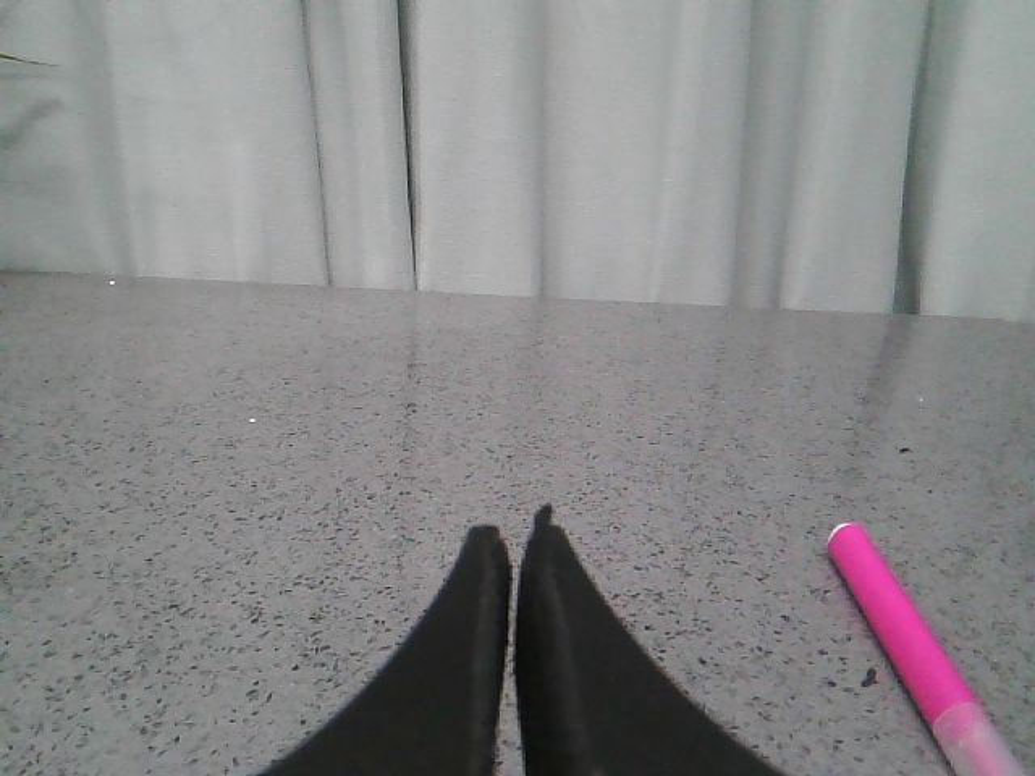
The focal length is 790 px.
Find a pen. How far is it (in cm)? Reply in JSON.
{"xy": [975, 750], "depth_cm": 21.1}
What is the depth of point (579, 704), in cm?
7.1
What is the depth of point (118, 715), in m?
0.225
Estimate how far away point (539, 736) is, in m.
0.086
